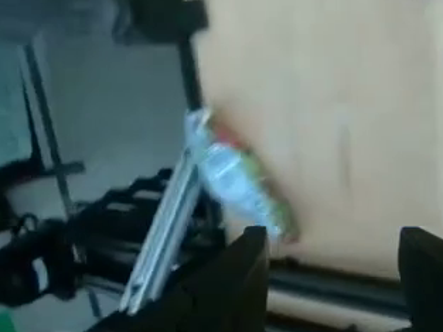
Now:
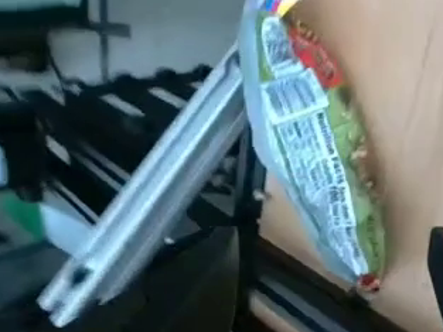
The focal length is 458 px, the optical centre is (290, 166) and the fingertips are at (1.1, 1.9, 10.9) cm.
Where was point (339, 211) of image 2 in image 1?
[260, 209]
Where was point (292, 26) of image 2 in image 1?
[212, 126]
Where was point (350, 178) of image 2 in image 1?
[261, 191]
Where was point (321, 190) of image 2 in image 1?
[250, 202]
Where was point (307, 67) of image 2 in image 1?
[225, 143]
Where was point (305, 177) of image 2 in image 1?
[239, 199]
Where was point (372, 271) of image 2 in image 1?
[289, 234]
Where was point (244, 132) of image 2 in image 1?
[202, 189]
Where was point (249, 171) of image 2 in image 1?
[212, 212]
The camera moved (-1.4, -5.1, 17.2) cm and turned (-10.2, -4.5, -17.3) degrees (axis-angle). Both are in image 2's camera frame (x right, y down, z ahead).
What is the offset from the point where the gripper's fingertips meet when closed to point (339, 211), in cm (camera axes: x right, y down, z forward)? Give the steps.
Match in image 1: (260, 209)
Lens distortion: small
Corrected for the turn = (260, 209) rotated by (10.2, 4.5, 17.3) degrees = (296, 123)
Disparity in y = 123 - 211 = -88 px
Pixels from centre = 123 - 166 = -43 px
Depth = (focal length * move down - pixels from centre * move ahead) / disparity = (458 * (-5.1) - (-43) * 17.2) / (-88) = (-2335.8 - (-739.6)) / (-88) = -1596.2 / (-88) = 18.1 cm
Right of the camera = (x - centre x) * depth / focal length = (339 - 290) * 18.1 / 458 = 1.9 cm
Down from the camera = (y - centre y) * depth / focal length = (211 - 166) * 18.1 / 458 = 1.8 cm
Offset = (right, down, depth) - fingertips = (1.9, 1.8, 18.1) - (1.1, 1.9, 10.9) = (0.8, -0.1, 7.2) cm
Would closing now pinch that exact spot? no
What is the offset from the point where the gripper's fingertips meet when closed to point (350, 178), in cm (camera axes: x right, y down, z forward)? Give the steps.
Match in image 1: (261, 191)
Lens distortion: small
Corrected for the turn = (261, 191) rotated by (10.2, 4.5, 17.3) degrees = (303, 106)
Disparity in y = 106 - 178 = -72 px
Pixels from centre = 106 - 166 = -60 px
Depth = (focal length * move down - pixels from centre * move ahead) / disparity = (458 * (-5.1) - (-60) * 17.2) / (-72) = (-2335.8 - (-1032)) / (-72) = -1303.8 / (-72) = 18.1 cm
Right of the camera = (x - centre x) * depth / focal length = (350 - 290) * 18.1 / 458 = 2.4 cm
Down from the camera = (y - centre y) * depth / focal length = (178 - 166) * 18.1 / 458 = 0.5 cm
Offset = (right, down, depth) - fingertips = (2.4, 0.5, 18.1) - (1.1, 1.9, 10.9) = (1.3, -1.4, 7.2) cm
Would closing now pinch that exact spot? no
